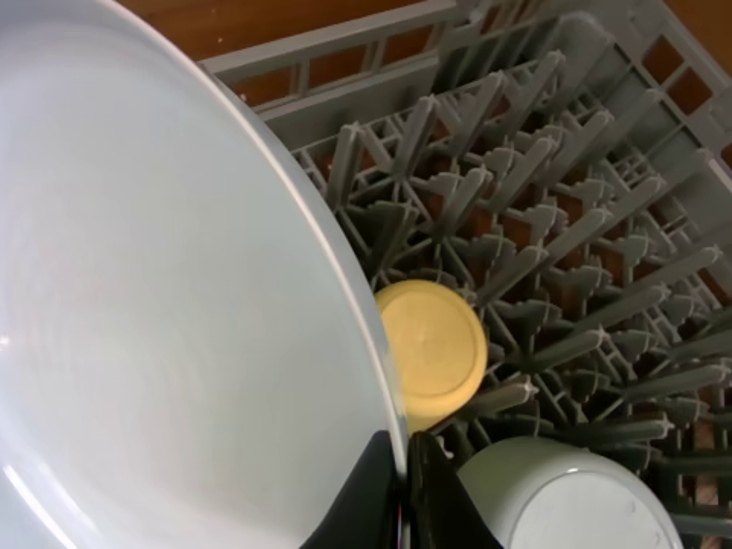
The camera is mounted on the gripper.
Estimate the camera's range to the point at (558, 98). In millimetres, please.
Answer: 417 mm
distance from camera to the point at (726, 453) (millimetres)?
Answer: 274 mm
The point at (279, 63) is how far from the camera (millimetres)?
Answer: 275 mm
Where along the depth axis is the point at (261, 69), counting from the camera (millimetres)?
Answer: 271 mm
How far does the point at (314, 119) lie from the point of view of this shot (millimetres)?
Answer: 326 mm
